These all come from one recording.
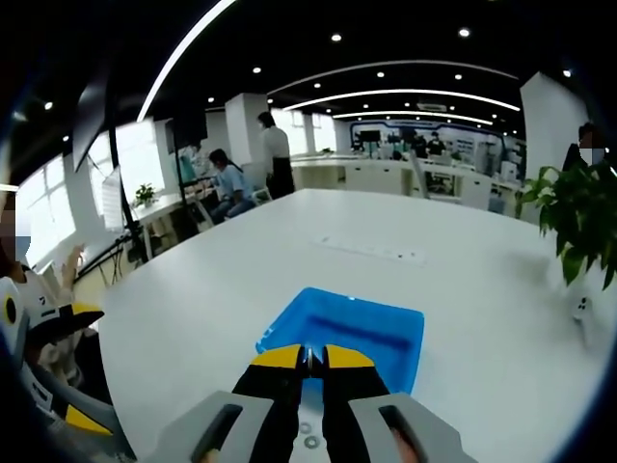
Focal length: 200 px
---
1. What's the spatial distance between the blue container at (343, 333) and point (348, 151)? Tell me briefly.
About 6.16 metres apart.
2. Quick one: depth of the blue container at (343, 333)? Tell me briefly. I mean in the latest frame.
Roughly 0.26 metres from the viewpoint.
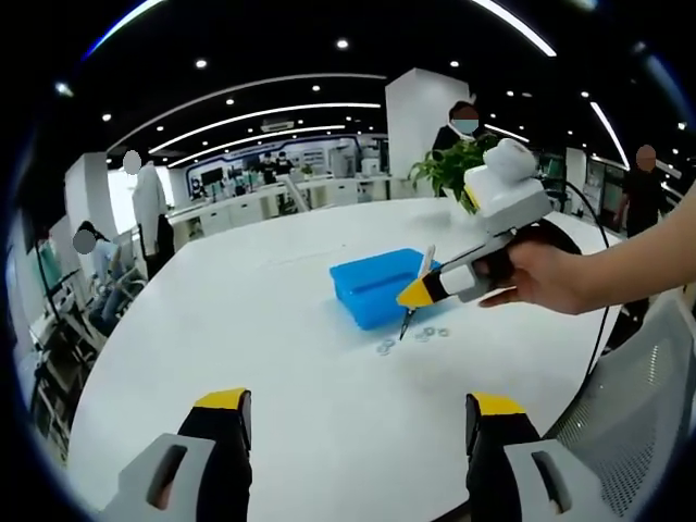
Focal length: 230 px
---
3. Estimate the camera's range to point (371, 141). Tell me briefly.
It's 4.74 metres away.
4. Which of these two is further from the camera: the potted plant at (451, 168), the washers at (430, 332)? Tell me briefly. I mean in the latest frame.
The potted plant, I'd say.
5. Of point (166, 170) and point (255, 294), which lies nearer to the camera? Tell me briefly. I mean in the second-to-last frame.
That's point (255, 294).
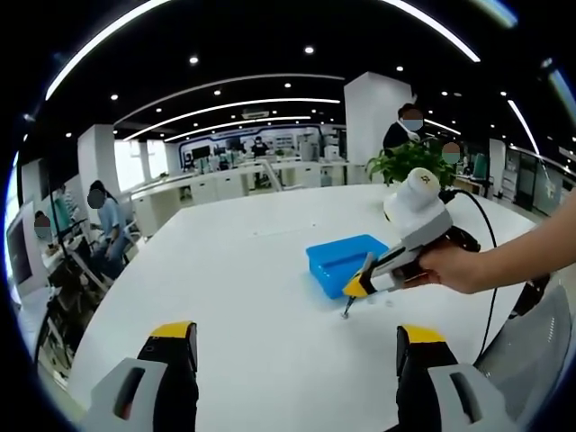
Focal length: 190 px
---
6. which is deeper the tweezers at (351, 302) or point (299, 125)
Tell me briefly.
The farther one is point (299, 125).
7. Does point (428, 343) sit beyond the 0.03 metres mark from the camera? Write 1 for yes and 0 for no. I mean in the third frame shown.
1
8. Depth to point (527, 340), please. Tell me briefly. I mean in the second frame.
0.26 metres.
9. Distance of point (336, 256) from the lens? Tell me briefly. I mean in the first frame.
Depth: 0.46 metres.
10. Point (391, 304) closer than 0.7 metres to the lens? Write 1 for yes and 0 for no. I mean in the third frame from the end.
1
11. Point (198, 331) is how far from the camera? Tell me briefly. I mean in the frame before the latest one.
Around 0.33 metres.
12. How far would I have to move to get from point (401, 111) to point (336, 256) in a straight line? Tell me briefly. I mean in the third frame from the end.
approx 6.06 metres
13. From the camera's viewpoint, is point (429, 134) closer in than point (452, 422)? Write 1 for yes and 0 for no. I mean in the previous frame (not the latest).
0
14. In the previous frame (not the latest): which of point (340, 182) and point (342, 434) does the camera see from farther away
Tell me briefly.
Farther: point (340, 182)
